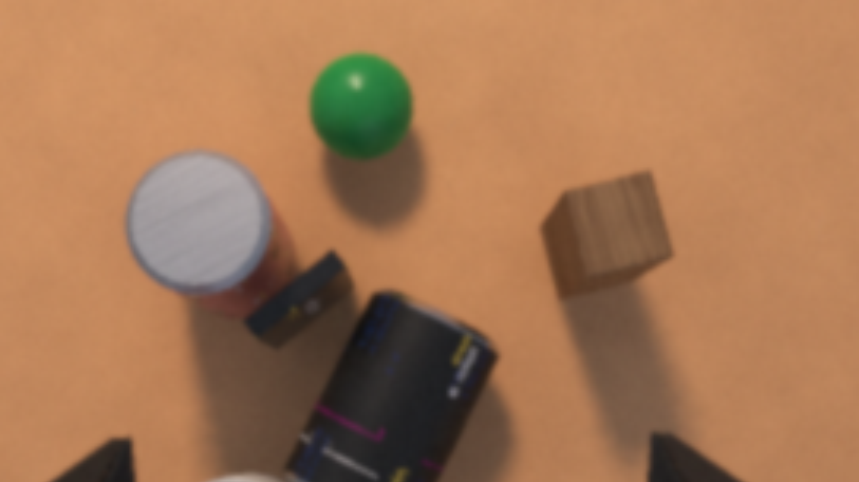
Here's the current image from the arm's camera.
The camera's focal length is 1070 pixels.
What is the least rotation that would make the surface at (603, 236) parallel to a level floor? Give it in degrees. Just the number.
0
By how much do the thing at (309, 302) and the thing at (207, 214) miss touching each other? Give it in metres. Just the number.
0.01
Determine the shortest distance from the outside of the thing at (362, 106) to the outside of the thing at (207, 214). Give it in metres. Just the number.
0.04
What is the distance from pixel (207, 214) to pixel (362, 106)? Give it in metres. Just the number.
0.12
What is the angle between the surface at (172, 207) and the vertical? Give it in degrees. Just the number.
90
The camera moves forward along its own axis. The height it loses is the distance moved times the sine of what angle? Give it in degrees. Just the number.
80
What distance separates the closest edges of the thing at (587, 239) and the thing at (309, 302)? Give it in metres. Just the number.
0.11
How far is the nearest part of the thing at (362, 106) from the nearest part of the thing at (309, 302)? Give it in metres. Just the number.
0.06
